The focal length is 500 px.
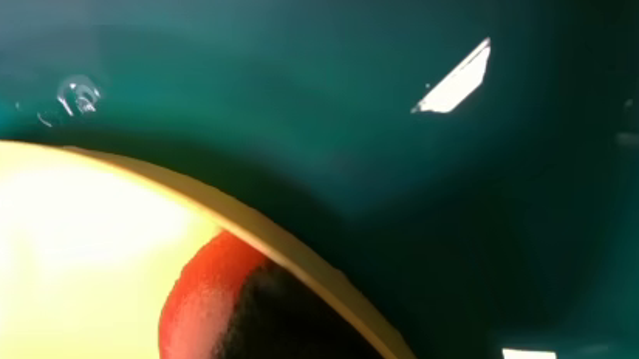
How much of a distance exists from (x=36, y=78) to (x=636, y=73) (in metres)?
0.114

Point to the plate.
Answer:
(37, 282)

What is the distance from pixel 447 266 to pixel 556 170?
2.6cm

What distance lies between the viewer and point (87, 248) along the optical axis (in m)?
0.120

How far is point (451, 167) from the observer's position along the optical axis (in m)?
0.085

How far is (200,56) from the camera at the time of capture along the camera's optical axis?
95 mm

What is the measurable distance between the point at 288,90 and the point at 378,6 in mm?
21

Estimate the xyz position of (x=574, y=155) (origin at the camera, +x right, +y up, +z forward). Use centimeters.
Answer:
(4.0, 0.4, 7.6)

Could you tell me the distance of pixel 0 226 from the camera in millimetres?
128

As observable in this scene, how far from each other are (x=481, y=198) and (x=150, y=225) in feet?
0.229

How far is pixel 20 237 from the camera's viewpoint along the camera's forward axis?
12.7 cm

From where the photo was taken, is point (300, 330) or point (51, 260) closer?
point (300, 330)

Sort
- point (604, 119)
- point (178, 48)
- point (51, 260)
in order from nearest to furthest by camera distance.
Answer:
point (604, 119), point (178, 48), point (51, 260)

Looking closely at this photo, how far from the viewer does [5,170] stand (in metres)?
0.120

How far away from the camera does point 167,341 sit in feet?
0.377

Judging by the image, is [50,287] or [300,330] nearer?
[300,330]

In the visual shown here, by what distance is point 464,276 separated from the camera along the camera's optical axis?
0.090 m

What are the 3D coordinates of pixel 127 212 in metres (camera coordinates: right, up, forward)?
(-0.042, -0.007, 0.112)
